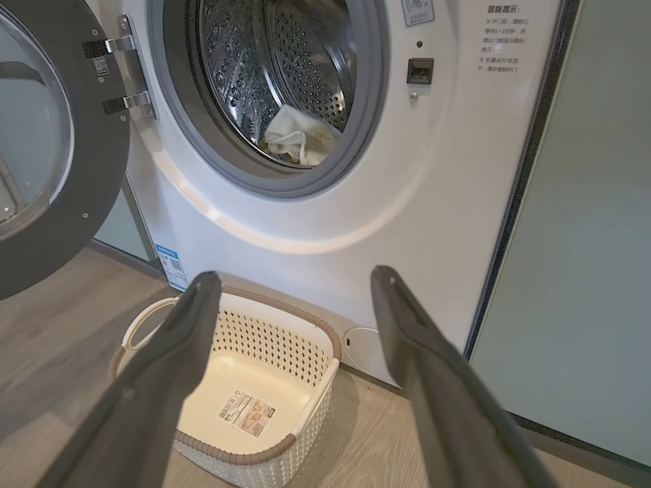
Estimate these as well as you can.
Question: What's the depth to the basket at (269, 339)? [m]
Answer: 0.613 meters

Question: How far away from the viewer does the point at (267, 197) sit? [m]
Answer: 0.519 meters

Question: How far is the point at (435, 269) from where the picture was taken? [m]
Answer: 0.425 meters

Question: What's the extra depth of the point at (330, 143) beyond the point at (547, 36)? [m]
Answer: 0.323 meters

Question: What depth would a depth sensor at the camera report for the point at (385, 200)? [m]
Answer: 0.422 meters

Question: Which one is closer up, the point at (270, 337) or the point at (417, 478)?
Answer: the point at (417, 478)

Question: Based on this photo, what's the distance between the basket at (269, 339) and the point at (330, 143)? [m]
Answer: 0.337 meters

